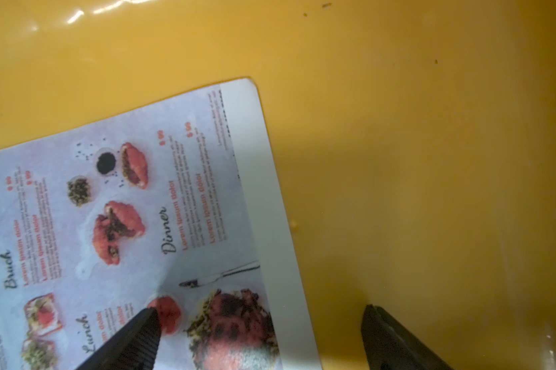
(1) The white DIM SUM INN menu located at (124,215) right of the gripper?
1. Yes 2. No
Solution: 2
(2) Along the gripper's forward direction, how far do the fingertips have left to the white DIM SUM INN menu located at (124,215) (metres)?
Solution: 0.023 metres.
